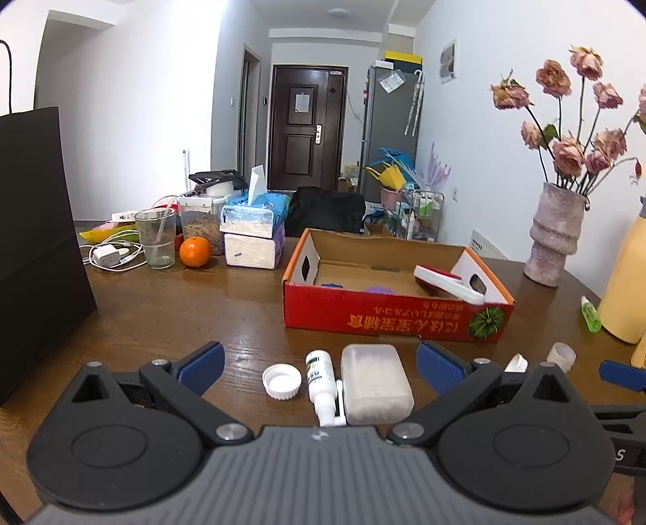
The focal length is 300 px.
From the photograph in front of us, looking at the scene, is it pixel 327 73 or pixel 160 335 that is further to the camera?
pixel 327 73

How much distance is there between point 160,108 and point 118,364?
293.7cm

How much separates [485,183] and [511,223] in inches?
14.61

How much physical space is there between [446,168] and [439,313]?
6.579 feet

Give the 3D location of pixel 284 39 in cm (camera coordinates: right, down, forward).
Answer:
(-57.8, -354.6, 364.9)

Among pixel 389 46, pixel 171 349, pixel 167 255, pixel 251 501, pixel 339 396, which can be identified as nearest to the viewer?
pixel 251 501

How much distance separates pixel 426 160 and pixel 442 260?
2.282 metres

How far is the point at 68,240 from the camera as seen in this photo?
1.067ft

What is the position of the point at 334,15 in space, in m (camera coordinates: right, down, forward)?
(0.165, -3.313, 2.894)

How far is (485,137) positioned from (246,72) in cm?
318.1

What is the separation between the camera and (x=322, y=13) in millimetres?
2862

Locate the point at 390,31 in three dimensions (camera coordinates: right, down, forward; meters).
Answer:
(0.848, -2.922, 2.780)

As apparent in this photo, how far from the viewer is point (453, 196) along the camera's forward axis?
1.891 m

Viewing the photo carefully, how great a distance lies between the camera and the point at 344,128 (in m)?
4.368

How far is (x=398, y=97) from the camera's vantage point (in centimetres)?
264.3

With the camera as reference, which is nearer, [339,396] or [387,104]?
[339,396]

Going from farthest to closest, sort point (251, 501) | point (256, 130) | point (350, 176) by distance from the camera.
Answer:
point (350, 176), point (256, 130), point (251, 501)

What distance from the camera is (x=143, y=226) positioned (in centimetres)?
48.9

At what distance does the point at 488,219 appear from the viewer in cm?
140.2

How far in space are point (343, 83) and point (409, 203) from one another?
121.84 inches

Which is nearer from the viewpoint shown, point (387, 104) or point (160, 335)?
point (160, 335)

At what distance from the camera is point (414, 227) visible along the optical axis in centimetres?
212.5

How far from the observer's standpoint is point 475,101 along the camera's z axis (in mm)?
1475
